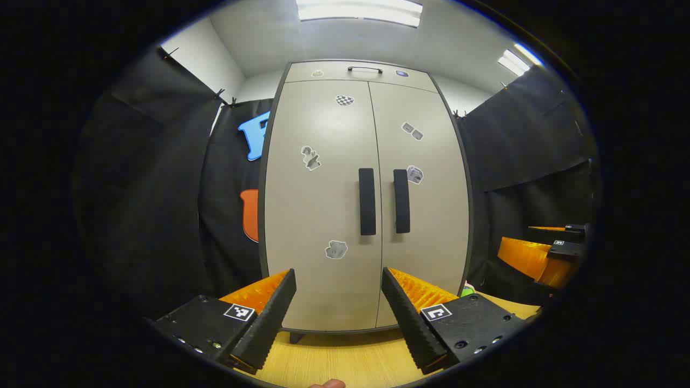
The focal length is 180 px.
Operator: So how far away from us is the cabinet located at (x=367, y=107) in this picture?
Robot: About 401 mm
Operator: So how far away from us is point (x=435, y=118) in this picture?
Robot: About 408 mm
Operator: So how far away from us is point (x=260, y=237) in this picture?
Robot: About 332 mm
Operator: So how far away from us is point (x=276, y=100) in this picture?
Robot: About 381 mm
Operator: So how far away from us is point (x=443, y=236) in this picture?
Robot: About 364 mm
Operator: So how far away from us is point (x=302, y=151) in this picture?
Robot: About 368 mm
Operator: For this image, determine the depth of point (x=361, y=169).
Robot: About 338 mm
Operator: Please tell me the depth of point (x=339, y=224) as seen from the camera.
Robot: About 353 mm
